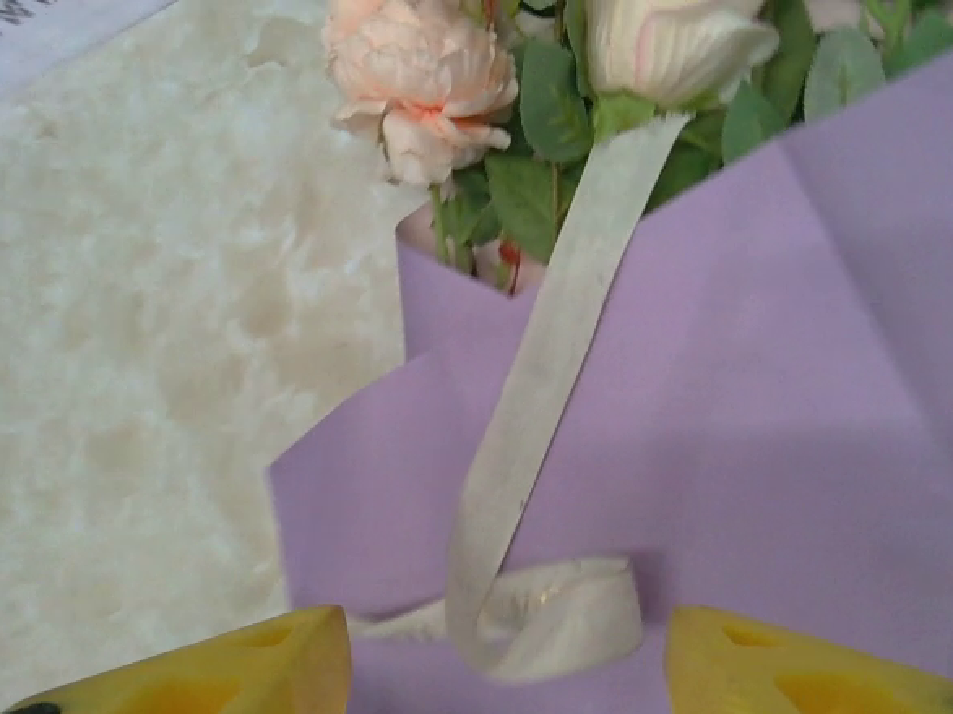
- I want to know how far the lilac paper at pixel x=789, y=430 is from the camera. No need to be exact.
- 19 centimeters
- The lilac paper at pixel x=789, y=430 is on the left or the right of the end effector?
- right
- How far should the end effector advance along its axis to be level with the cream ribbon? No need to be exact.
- 8 centimeters
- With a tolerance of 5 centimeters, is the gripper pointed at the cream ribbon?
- no
